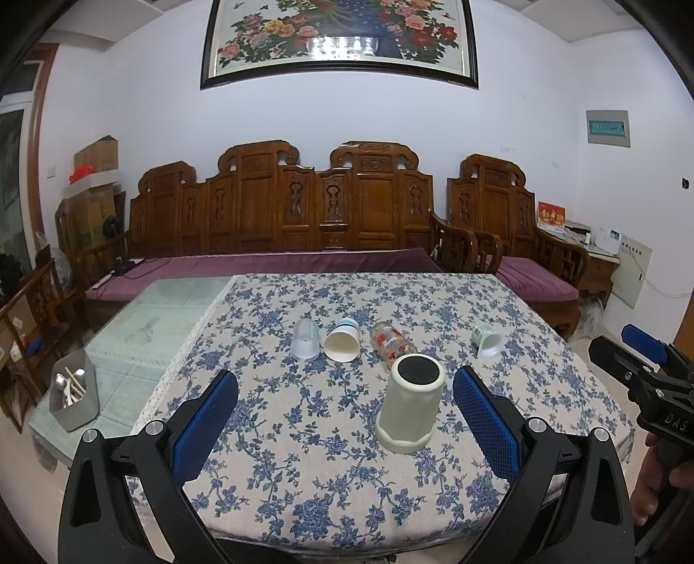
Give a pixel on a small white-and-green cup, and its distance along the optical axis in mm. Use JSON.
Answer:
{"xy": [489, 341], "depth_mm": 513}

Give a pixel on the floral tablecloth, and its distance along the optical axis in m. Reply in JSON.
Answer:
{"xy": [347, 498], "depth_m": 0.271}

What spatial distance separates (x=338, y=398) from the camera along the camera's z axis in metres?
0.438

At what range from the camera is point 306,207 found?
4.898ft

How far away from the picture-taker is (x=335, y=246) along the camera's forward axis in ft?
5.051

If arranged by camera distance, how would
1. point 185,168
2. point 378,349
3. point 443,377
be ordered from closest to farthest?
point 443,377, point 378,349, point 185,168

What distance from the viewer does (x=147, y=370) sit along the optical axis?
0.458m

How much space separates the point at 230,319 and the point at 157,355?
8.72 inches

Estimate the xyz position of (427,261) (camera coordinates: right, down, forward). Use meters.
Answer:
(0.427, -0.177, 1.359)

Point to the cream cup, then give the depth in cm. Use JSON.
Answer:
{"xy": [411, 403], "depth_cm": 29.4}

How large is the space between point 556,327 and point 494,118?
138.5 centimetres

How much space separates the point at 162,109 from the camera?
3.958 ft

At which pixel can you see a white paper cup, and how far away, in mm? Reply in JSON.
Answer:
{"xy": [342, 341], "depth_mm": 512}

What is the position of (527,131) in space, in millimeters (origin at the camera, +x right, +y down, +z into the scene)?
(1285, -1164, 1300)

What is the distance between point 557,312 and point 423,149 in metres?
1.217

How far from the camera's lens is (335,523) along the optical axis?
23.8 centimetres

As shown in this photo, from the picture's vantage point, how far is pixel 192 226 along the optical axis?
1.498m

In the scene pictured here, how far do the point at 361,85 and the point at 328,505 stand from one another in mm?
1831

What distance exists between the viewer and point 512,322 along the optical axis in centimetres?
64.3

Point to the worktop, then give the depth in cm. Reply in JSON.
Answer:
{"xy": [433, 490], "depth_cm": 27.5}

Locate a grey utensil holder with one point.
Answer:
[73,397]

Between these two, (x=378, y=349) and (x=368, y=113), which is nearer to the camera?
(x=378, y=349)

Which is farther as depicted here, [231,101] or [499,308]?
[231,101]
